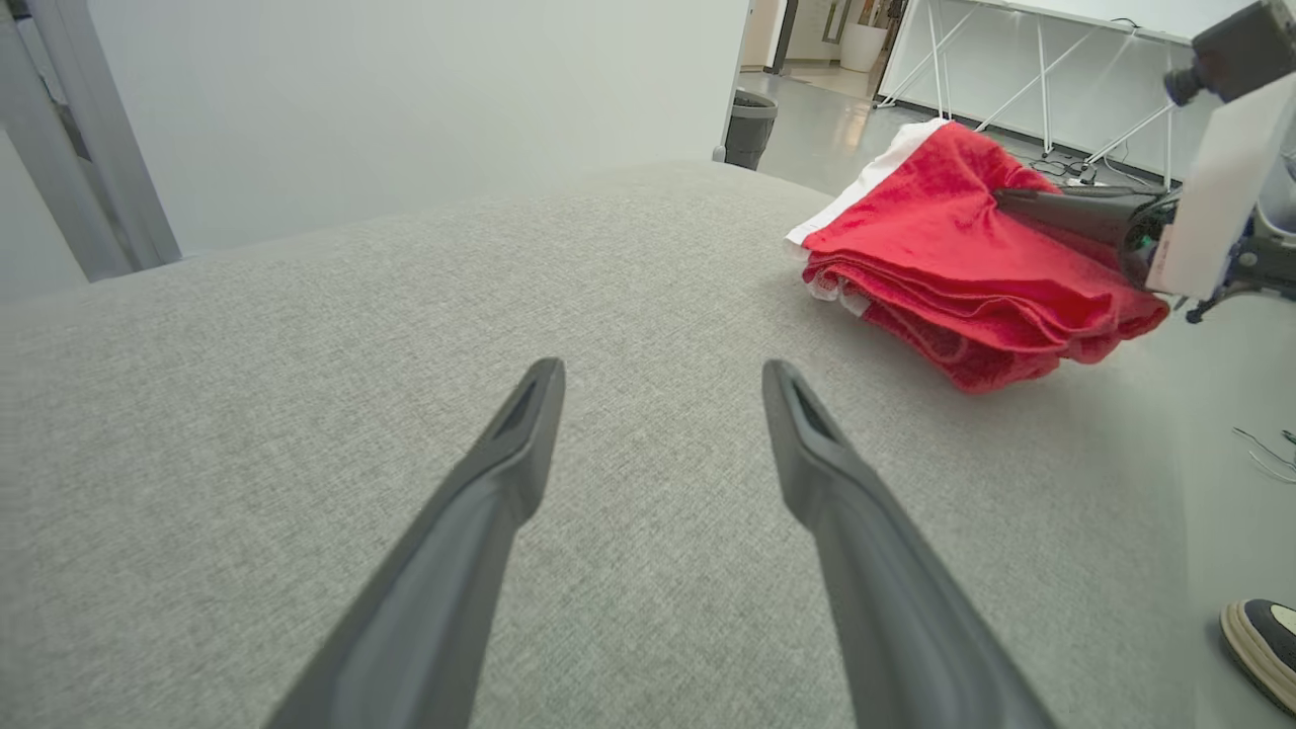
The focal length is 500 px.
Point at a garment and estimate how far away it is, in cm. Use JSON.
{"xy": [1005, 295], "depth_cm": 23.9}
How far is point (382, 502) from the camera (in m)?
0.150
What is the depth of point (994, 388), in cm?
24.7
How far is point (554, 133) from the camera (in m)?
0.761
